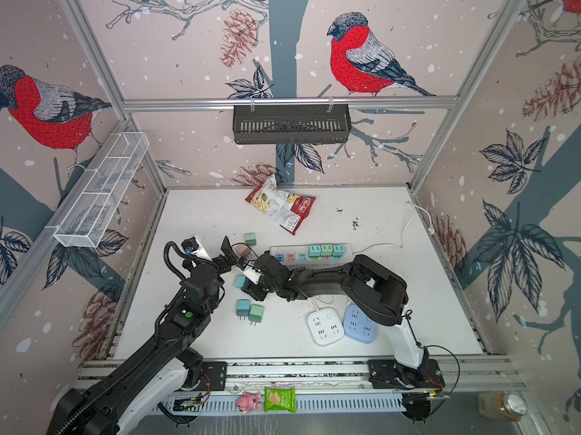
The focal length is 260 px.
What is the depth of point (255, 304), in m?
0.873
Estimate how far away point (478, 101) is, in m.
0.905
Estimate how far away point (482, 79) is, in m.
0.860
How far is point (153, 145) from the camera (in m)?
1.091
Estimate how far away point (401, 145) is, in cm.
110.3
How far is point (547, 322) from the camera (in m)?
0.647
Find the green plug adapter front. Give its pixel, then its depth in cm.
(256, 312), 84.9 cm
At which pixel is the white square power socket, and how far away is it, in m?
(325, 327), 0.809 m
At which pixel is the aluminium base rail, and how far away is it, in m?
(320, 385), 0.737 m
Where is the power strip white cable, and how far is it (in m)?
(431, 230), 1.114 m
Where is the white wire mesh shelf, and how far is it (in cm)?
(122, 152), 92.1 cm
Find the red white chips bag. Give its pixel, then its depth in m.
(290, 210), 1.085 m
